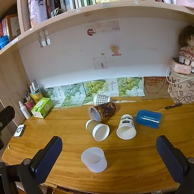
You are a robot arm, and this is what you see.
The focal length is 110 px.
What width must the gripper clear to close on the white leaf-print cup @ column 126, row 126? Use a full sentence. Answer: Side to side, the width of the white leaf-print cup @ column 126, row 126 is about 63 millimetres.
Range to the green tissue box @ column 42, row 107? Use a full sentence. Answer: The camera sees the green tissue box @ column 42, row 107 at a depth of 571 millimetres.
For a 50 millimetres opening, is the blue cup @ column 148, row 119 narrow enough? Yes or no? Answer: No.
